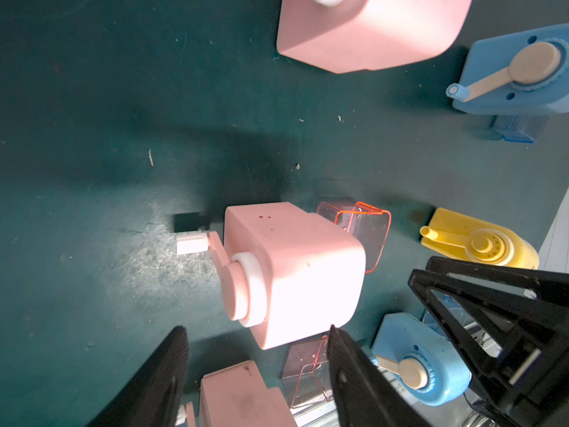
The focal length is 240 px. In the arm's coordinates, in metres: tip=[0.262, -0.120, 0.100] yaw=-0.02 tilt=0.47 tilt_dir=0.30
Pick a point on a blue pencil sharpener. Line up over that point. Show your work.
Blue pencil sharpener: at (530, 73)
Going straight down, the gripper lands at: (239, 308)
Offset right in the picture ≈ 0.246 m
Offset up in the picture ≈ 0.112 m
Picture right, in the arm's axes = (cos(yaw), sin(yaw)) = (cos(-0.02), sin(-0.02)) = (1.000, -0.020)
Picture up, in the arm's axes = (-sin(yaw), cos(yaw)) = (0.020, 1.000)
Move = offset right × picture right + offset up × picture up = 0.246 × (1.000, -0.020) + 0.112 × (0.020, 1.000) = (0.248, 0.107) m
New position = tip + move = (0.262, -0.120) + (0.248, 0.107) = (0.510, -0.013) m
Distance to move = √(0.248² + 0.107²) = 0.270 m
Lined up before moving (within 0.02 m)? 0.270 ≥ 0.02, so no
